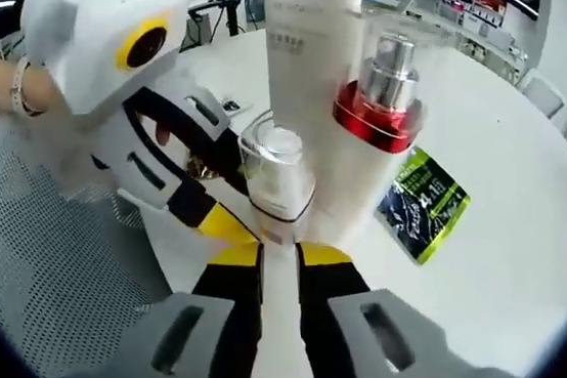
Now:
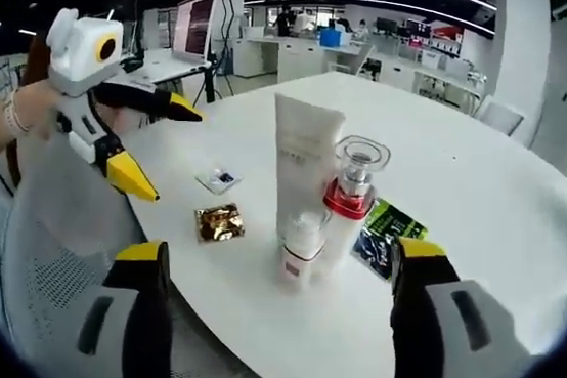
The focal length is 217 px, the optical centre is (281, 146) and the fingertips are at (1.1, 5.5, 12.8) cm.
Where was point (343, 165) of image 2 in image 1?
[367, 52]
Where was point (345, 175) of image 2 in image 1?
[372, 66]
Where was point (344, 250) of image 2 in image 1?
[365, 208]
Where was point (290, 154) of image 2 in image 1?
[283, 38]
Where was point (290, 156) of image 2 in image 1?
[283, 42]
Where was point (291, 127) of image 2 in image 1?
out of view
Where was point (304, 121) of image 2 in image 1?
out of view
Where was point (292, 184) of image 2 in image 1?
[285, 89]
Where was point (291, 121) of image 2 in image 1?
out of view
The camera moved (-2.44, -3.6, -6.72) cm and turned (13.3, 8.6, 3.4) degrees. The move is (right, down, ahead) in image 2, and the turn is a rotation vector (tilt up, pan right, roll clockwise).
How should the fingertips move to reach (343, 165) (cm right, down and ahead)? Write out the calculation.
Match in image 1: (367, 52)
Lens distortion: too large to triangulate
Depth ≈ 14.7 cm
Right of the camera = (x − centre x) × depth / focal length = (343 − 281) × 14.7 / 217 = 4.2 cm
Down from the camera = (y − centre y) × depth / focal length = (165 − 146) × 14.7 / 217 = 1.3 cm
From the fingertips = (right, down, depth) − fingertips = (4.2, 1.3, 14.7) − (1.1, 5.5, 12.8) = (3.1, -4.2, 1.9) cm
If I closed now, would that point be between the fingertips? no
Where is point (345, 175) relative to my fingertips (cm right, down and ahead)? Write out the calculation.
Match in image 1: (372, 66)
Lens distortion: too large to triangulate
Depth ≈ 14.8 cm
Right of the camera ≈ 4.5 cm
Down from the camera ≈ 2.1 cm
From the fingertips = (right, down, depth) − fingertips = (4.5, 2.1, 14.8) − (1.1, 5.5, 12.8) = (3.4, -3.4, 2.0) cm
If I closed now, would that point be between the fingertips? no
